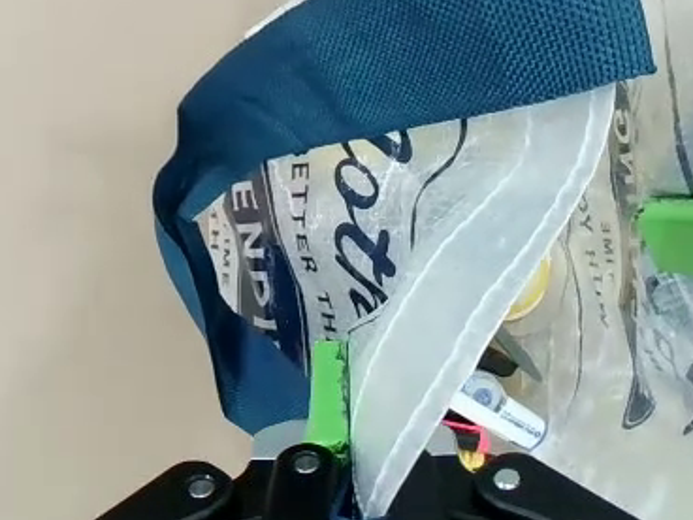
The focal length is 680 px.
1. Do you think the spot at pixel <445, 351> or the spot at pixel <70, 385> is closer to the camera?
The spot at pixel <445, 351>
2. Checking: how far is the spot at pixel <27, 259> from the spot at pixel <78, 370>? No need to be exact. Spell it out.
Three inches
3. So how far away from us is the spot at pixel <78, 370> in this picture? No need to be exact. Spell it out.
Fourteen inches
